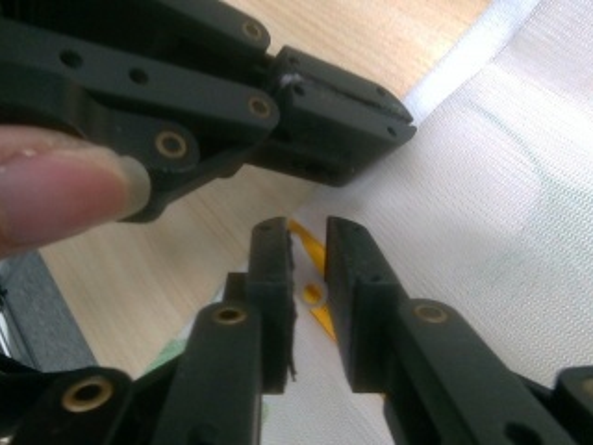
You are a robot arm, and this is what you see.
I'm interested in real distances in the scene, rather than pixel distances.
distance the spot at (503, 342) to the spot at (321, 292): 48 mm
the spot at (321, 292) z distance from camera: 122 mm
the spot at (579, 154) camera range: 102 mm
